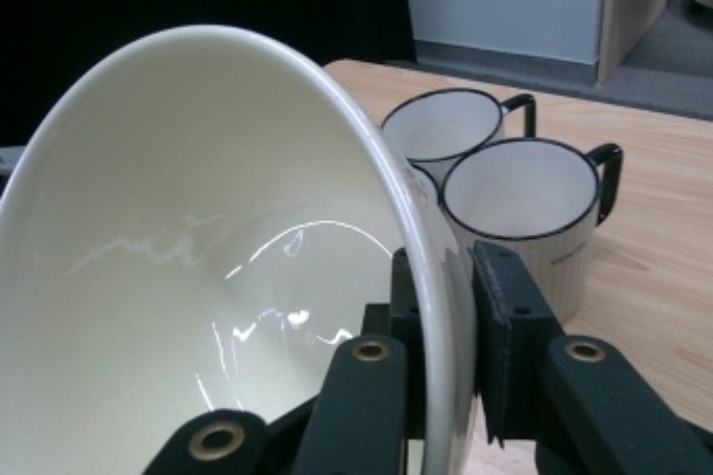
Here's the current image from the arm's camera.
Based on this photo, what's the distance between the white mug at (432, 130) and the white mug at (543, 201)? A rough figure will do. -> Approx. 11 centimetres.
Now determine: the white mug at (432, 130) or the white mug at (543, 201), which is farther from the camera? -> The white mug at (432, 130).
